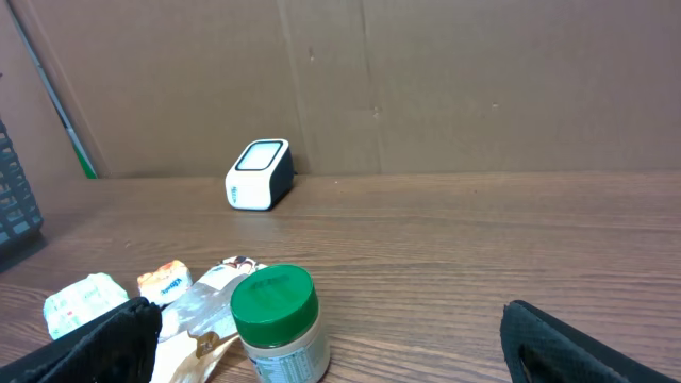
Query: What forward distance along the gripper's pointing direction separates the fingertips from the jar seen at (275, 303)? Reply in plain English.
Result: Around 125 mm to go.
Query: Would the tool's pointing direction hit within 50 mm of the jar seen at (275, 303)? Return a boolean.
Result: False
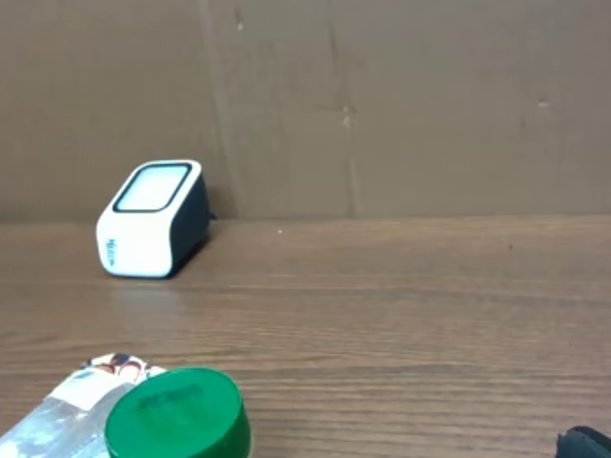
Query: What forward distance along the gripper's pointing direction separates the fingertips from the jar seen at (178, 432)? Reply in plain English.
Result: Around 125 mm to go.
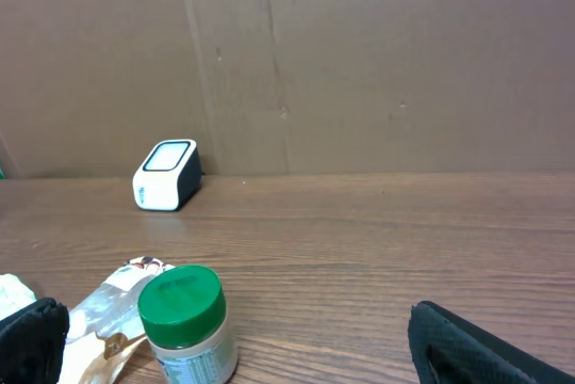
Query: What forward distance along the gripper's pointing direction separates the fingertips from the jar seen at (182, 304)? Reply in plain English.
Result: Around 125 mm to go.
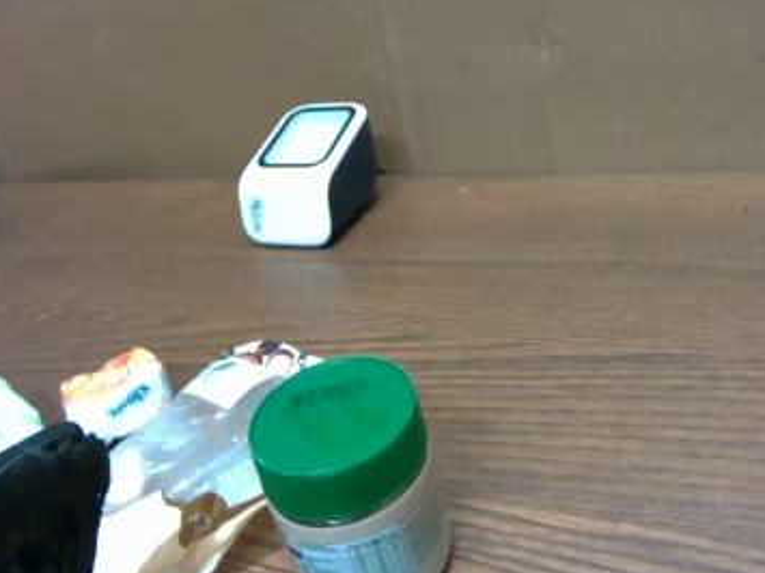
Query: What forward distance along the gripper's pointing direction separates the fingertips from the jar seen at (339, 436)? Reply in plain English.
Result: Around 125 mm to go.
